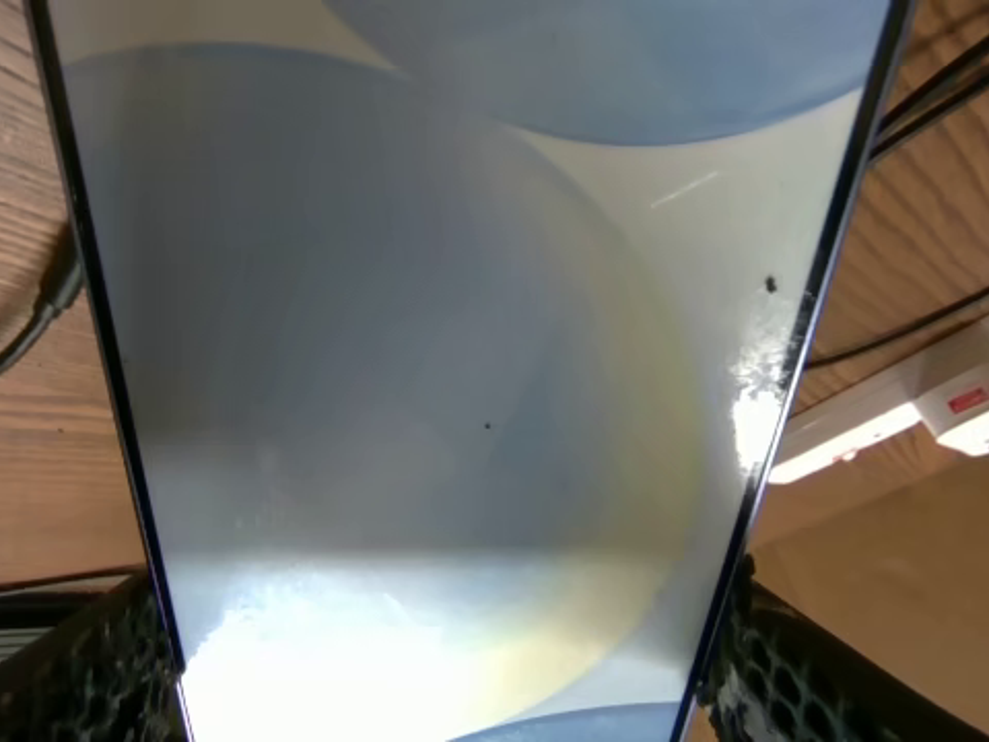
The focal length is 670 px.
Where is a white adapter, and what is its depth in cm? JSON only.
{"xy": [955, 388], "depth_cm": 36.0}
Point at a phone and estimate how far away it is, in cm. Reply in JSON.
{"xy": [460, 217], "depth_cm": 6.7}
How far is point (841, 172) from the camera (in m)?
0.064
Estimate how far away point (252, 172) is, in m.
0.064
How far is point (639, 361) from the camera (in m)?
0.074
